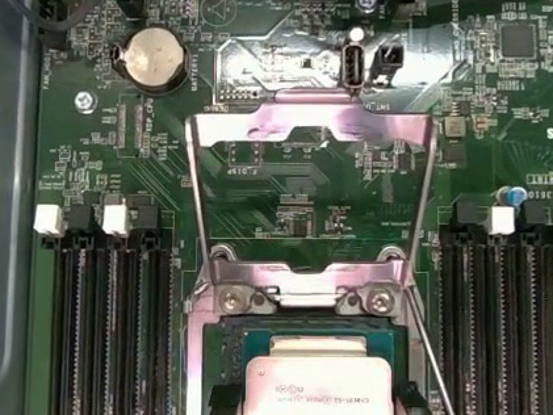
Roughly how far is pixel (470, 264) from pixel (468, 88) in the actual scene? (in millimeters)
59 millimeters
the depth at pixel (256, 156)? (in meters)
0.173 meters
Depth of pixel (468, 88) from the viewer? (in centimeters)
17.3 centimeters
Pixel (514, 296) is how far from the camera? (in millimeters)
164 millimeters
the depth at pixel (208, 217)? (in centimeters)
17.3 centimeters
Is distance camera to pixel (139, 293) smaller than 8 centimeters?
no
